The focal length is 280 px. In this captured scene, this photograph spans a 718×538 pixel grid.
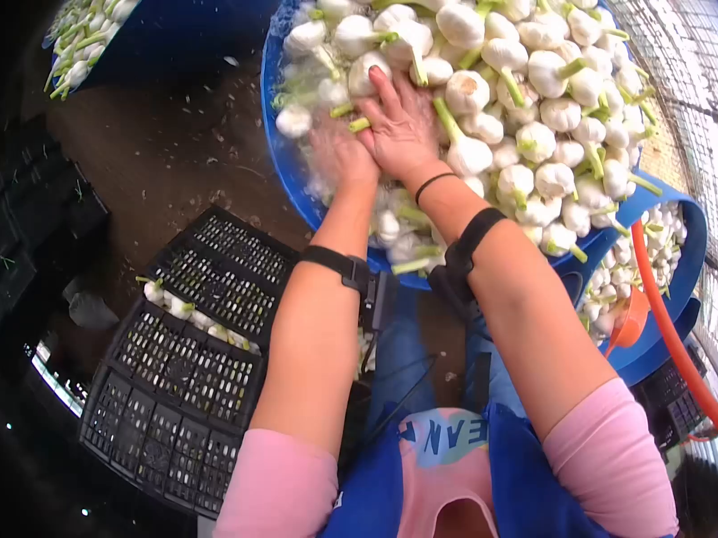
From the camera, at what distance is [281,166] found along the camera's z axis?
13.68 inches

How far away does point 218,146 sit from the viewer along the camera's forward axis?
2.725 ft

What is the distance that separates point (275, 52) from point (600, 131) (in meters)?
0.431

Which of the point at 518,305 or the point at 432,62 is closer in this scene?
the point at 518,305

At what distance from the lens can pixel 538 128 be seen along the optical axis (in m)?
0.254

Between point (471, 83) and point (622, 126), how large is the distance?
24.7 cm

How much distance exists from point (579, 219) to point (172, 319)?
3.043 feet

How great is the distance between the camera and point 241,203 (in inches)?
38.64

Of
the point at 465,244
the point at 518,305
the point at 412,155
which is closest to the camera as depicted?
the point at 518,305

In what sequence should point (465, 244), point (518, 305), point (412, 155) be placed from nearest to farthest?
point (518, 305)
point (465, 244)
point (412, 155)

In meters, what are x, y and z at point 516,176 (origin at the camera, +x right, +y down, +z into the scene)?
(0.197, -0.120, 0.293)

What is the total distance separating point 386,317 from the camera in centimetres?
30.1

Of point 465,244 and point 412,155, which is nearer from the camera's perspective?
point 465,244

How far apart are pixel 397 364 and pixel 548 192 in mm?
463

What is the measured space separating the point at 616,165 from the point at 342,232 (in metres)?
0.384

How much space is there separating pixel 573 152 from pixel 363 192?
287mm

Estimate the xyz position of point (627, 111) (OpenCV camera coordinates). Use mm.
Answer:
(402, -248, 211)

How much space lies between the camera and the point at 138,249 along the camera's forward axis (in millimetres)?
1234

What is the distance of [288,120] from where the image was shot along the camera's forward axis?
31.4cm

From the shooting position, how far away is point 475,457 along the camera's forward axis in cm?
18.0

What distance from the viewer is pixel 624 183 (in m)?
0.225

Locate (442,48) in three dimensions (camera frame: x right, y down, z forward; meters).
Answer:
(0.090, -0.264, 0.237)
